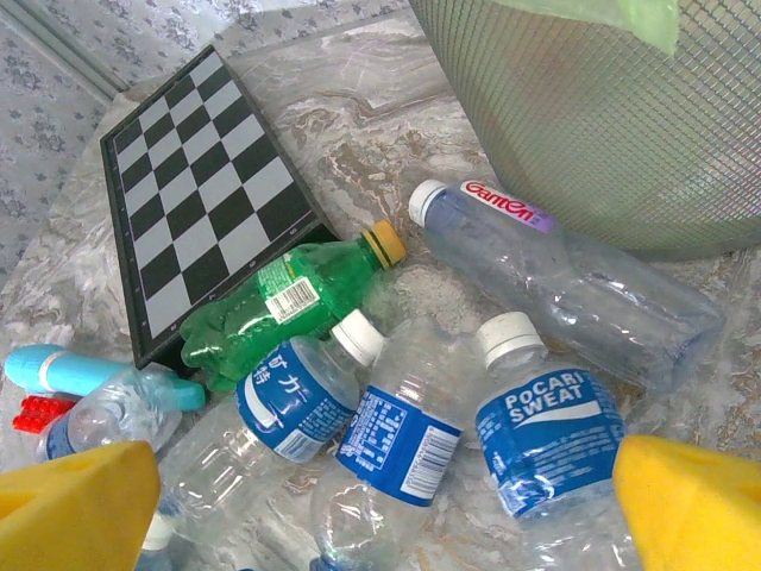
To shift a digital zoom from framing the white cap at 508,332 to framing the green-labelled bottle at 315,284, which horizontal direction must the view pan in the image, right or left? left
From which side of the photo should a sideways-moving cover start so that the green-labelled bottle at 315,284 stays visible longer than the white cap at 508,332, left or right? right
